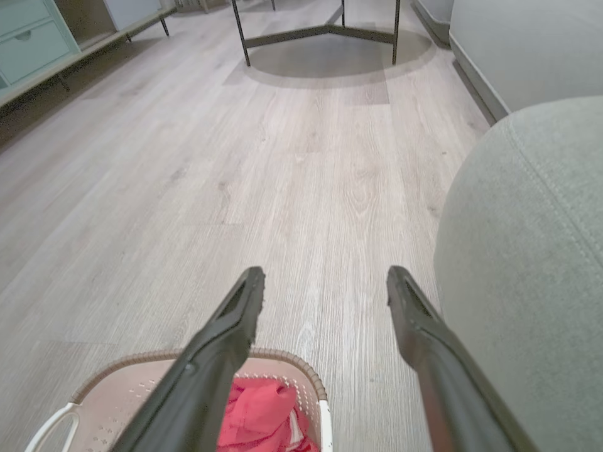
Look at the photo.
Okay, the surface at [37, 64] versus the surface at [300, 110]: which one's closer to the camera? The surface at [300, 110].
How far is the surface at [362, 247] away from the surface at [300, 110], in centimetres? 69.5 cm.
I wonder if the surface at [573, 233] is further away from the camera than the surface at [250, 419]. No.
So is the surface at [362, 247] further from the camera than 100 cm, would you say? No.
